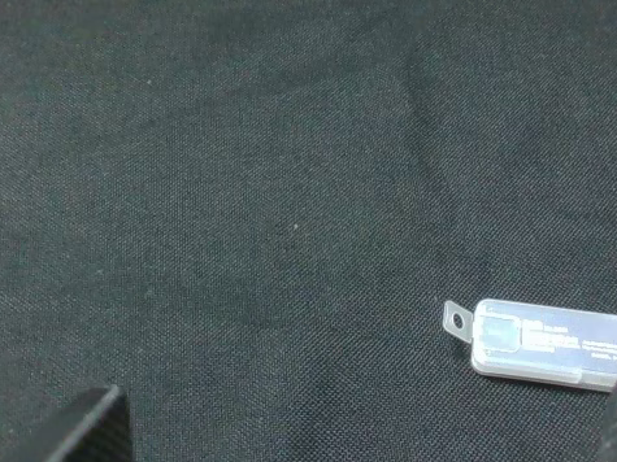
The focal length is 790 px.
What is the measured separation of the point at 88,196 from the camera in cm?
43.4

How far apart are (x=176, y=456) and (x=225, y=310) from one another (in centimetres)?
7.5

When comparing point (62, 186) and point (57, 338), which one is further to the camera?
point (62, 186)

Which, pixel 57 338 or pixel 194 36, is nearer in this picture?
pixel 57 338

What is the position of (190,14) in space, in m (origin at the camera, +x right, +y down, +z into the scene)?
(-0.075, -0.138, 0.511)

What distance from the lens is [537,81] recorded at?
1.565ft

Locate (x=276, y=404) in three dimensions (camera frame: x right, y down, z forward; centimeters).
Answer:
(-1.5, 8.1, 36.6)

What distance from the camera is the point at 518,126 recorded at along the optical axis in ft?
1.503

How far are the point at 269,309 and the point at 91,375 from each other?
0.293 ft

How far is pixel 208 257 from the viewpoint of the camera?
0.412 m

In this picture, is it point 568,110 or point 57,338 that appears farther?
point 568,110

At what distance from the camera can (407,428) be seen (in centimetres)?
35.8

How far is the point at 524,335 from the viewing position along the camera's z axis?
1.211ft

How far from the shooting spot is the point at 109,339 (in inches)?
15.24

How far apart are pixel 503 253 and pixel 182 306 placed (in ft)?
0.551

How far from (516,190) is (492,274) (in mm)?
57

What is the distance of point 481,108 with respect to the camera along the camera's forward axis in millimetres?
466

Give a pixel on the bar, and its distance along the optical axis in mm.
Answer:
[607, 354], 363 mm
